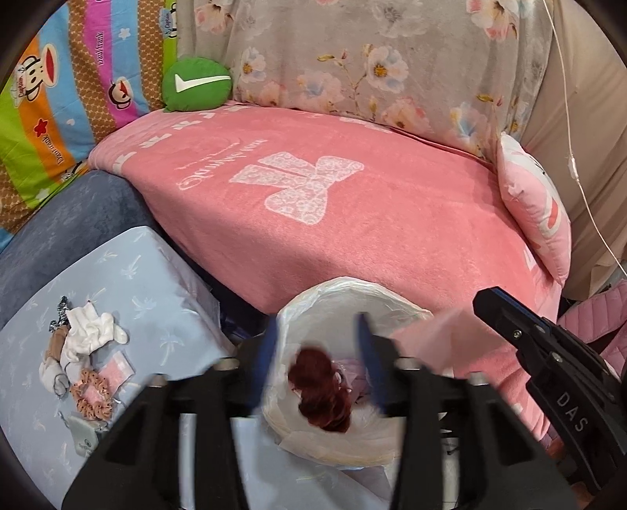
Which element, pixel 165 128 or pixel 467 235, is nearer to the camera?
pixel 467 235

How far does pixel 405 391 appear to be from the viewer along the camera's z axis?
0.07m

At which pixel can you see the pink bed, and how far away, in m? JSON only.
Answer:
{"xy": [353, 204], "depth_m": 0.432}

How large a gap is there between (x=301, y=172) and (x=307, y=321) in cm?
30.9

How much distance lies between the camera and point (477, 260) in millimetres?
370

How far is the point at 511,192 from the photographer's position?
392 millimetres

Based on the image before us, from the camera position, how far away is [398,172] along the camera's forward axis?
21.16 inches

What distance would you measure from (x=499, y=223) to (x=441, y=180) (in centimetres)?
18.5

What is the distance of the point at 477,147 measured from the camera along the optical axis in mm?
662

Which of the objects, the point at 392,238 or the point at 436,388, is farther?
the point at 392,238

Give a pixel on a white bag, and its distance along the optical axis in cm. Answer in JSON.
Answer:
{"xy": [376, 298], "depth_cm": 34.1}

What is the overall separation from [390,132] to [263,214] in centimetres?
62.5

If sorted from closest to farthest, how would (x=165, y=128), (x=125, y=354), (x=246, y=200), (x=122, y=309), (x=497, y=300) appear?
(x=497, y=300) < (x=125, y=354) < (x=122, y=309) < (x=246, y=200) < (x=165, y=128)

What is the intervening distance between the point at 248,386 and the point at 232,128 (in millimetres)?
787

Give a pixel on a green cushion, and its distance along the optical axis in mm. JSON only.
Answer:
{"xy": [196, 84], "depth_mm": 773}

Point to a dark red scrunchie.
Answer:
[321,392]

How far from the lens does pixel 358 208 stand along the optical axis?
42.6cm

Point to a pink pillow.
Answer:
[537,204]

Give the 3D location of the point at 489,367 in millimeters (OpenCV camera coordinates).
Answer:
(295, 191, 310)

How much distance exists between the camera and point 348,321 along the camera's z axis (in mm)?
389

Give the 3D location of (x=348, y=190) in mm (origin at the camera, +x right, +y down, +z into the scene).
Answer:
(57, -130, 460)

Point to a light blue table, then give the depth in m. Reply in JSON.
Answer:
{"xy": [149, 282], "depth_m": 0.312}

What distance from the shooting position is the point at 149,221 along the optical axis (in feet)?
2.09
